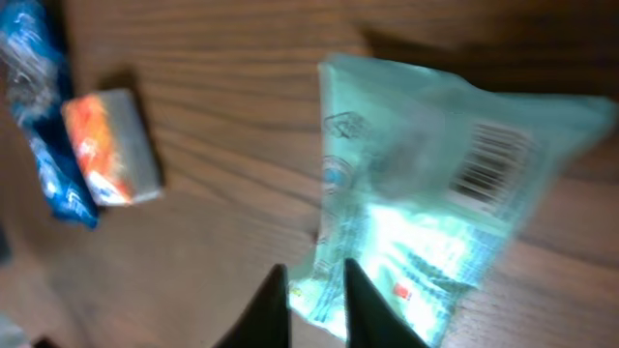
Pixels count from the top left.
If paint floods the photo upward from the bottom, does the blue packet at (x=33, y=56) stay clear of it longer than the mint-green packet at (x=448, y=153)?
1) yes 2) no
1
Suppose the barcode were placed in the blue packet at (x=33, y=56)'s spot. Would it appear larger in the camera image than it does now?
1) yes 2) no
2
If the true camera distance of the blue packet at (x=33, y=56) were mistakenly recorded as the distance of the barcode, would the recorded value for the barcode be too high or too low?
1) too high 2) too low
1
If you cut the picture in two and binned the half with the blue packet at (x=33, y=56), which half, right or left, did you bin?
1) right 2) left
2
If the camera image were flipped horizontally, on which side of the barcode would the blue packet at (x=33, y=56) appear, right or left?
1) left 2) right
2
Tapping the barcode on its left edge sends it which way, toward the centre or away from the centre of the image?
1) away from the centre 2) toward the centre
1
